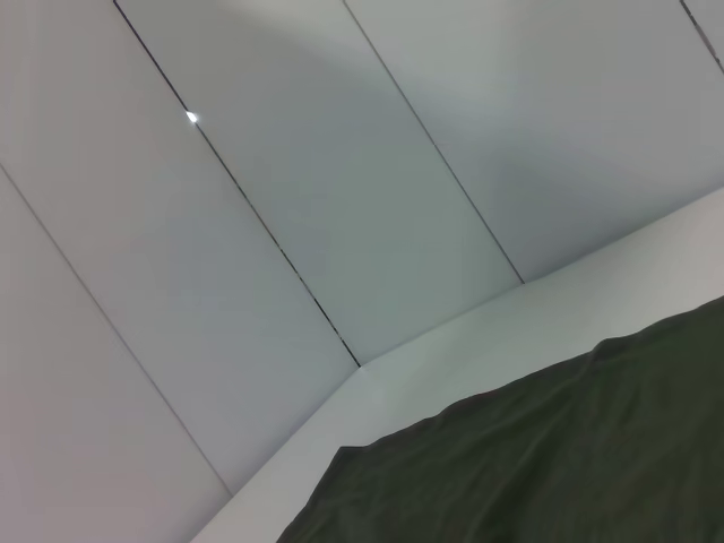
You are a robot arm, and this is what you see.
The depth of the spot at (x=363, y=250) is 1287 millimetres.
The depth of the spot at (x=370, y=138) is 1201 millimetres.
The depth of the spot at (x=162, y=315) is 1130 millimetres.
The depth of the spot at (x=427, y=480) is 625 millimetres.
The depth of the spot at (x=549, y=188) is 1074 millimetres.
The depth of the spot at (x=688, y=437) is 439 millimetres.
